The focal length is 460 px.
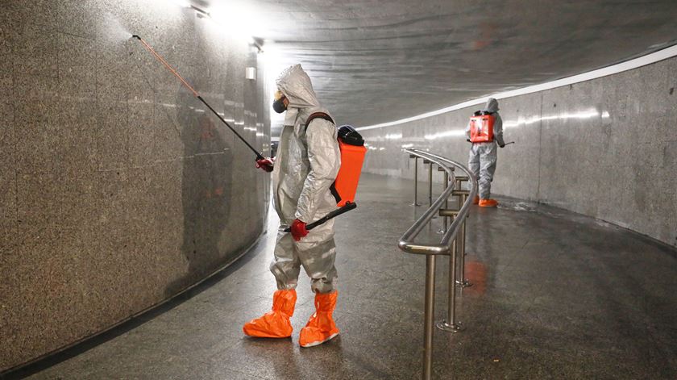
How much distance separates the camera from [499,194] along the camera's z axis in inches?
473

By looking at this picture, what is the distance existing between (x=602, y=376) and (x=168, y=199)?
3.21 meters

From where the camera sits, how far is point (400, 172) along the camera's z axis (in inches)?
775

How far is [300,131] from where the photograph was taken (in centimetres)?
305

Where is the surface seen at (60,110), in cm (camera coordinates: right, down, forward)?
(-163, -47, 270)

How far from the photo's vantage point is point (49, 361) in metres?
2.68

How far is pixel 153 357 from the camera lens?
2.82m

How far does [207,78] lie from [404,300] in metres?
2.73

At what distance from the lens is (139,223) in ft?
11.1

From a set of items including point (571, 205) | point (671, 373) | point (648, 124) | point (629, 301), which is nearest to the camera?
point (671, 373)

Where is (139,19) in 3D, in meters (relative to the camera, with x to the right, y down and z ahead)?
(-1.44, -1.23, 3.32)

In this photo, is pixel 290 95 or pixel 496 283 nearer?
pixel 290 95

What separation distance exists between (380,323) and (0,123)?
8.70 feet

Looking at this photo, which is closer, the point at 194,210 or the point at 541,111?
the point at 194,210

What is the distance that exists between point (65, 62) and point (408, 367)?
2.71m

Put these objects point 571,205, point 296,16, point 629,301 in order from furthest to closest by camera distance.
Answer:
point 571,205
point 296,16
point 629,301

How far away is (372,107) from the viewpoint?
555 inches

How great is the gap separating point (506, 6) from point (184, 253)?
374 centimetres

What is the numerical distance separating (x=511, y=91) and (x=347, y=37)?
688cm

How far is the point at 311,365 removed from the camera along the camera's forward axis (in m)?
2.76

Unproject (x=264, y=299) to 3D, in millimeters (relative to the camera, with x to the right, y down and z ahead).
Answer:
(-624, 927, 3889)

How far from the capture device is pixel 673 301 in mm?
3863

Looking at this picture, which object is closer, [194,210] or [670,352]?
[670,352]
